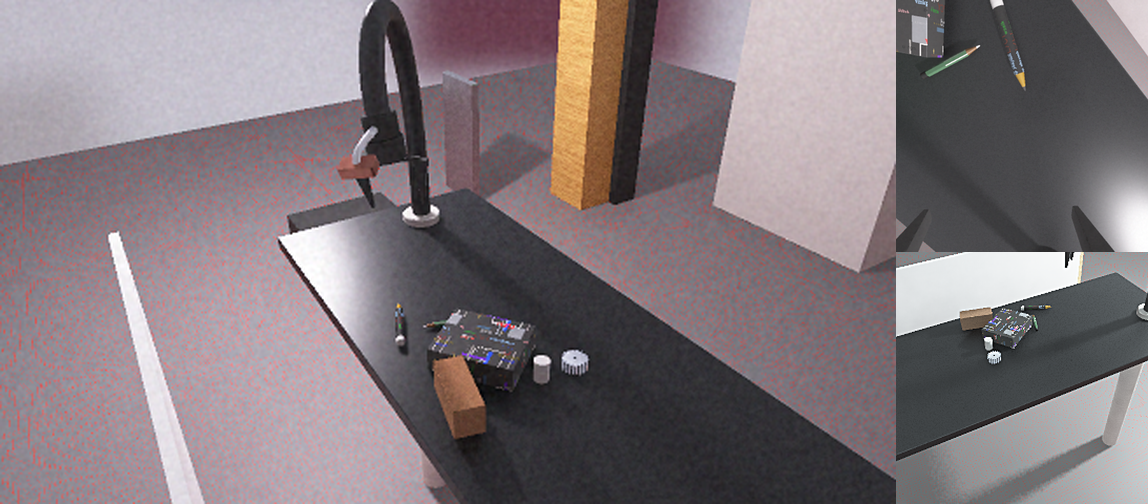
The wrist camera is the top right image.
(1) Please verify whether the lens is less than 70 cm from pixel (902, 134). True or false?
Solution: True
(2) Please verify whether the lens is less than 50 cm from the pencil located at (948, 62). True or false?
Solution: True
(3) Please verify whether the lens is less than 20 cm from the marker located at (1009, 40). True or false?
Solution: False
